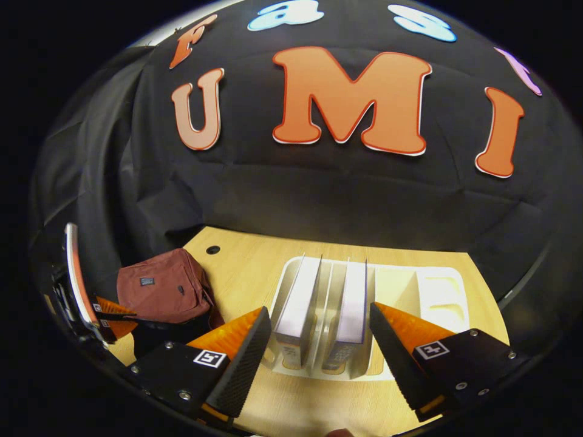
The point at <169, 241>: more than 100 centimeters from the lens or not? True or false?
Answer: false
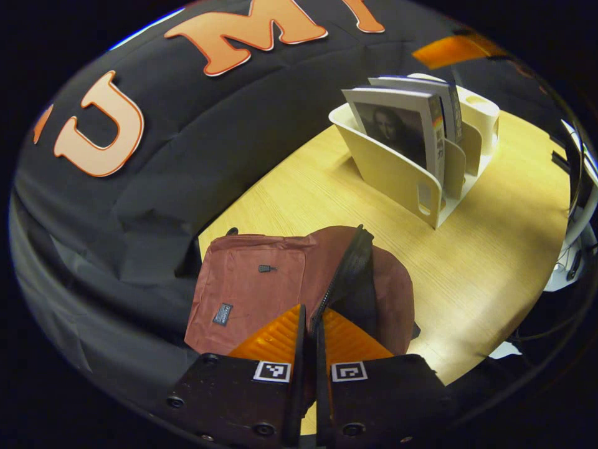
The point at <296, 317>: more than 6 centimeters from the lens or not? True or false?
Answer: true
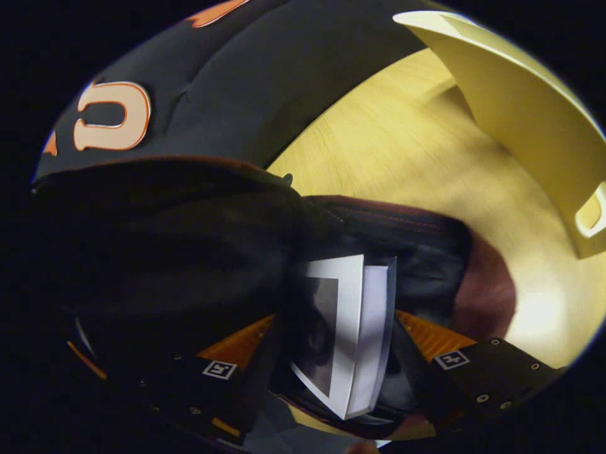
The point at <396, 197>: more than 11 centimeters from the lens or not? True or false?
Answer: true
